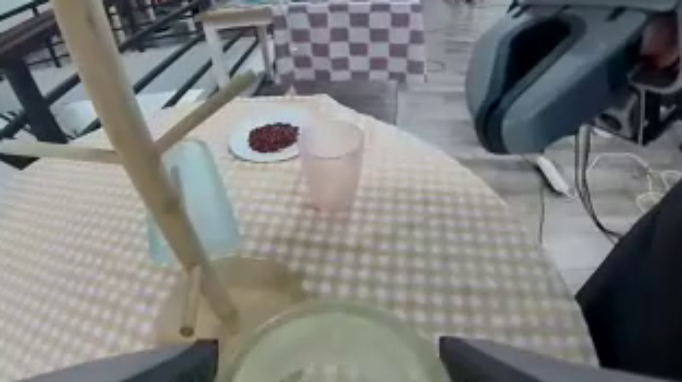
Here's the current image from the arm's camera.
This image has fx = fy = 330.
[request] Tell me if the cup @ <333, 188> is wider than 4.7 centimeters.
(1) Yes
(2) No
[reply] 1
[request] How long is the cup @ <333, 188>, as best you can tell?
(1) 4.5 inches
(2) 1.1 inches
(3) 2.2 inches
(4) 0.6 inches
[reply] 1
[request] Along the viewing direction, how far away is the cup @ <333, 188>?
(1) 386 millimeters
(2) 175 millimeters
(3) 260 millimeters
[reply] 1
